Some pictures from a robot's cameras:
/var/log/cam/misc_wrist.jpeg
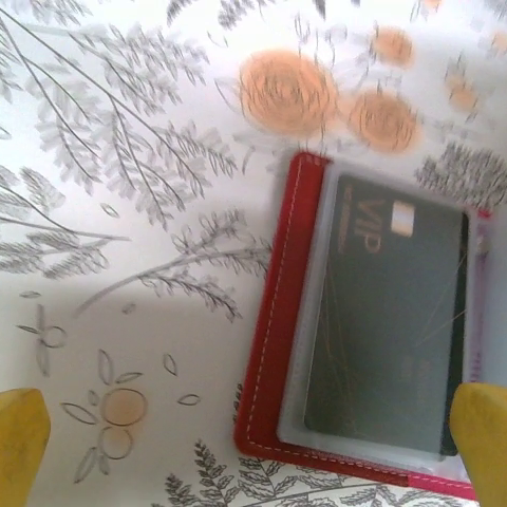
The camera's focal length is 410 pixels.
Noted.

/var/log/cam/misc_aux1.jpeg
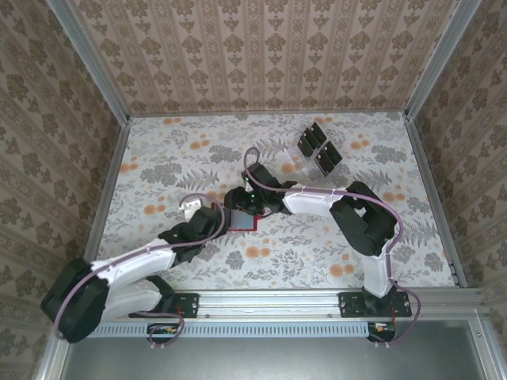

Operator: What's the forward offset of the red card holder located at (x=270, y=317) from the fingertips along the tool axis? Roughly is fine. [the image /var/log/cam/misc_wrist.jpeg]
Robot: 42 millimetres.
